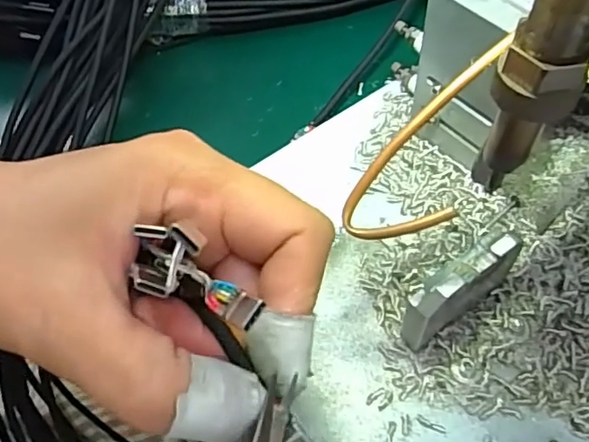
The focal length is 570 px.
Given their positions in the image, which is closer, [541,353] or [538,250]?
[541,353]

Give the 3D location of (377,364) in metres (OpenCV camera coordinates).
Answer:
(0.034, 0.058, 0.229)

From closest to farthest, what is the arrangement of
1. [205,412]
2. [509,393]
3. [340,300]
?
1. [205,412]
2. [509,393]
3. [340,300]

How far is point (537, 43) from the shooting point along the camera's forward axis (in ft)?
0.392

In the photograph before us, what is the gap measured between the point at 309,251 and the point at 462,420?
0.114 metres

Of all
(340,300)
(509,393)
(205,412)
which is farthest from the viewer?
(340,300)

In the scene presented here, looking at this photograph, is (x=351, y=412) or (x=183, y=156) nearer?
(x=183, y=156)

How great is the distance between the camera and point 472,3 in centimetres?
21.3

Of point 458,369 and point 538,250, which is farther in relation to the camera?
point 538,250

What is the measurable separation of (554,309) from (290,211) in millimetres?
143

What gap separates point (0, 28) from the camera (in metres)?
0.341

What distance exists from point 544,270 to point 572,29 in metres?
0.150

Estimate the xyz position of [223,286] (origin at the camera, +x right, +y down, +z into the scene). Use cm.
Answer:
(-1.7, 1.6, 13.5)

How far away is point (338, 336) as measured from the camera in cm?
23.7

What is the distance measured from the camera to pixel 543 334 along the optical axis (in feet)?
0.748

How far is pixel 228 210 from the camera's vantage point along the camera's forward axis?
0.477 feet

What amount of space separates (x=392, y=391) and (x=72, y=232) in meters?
0.140

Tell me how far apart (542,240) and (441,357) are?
7.4cm

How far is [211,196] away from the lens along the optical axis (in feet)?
0.474

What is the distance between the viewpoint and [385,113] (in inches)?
11.81

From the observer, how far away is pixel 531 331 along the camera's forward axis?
22.9 cm

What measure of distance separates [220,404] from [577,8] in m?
0.114

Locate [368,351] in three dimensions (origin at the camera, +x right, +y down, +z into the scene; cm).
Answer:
(3.1, 5.4, 23.3)
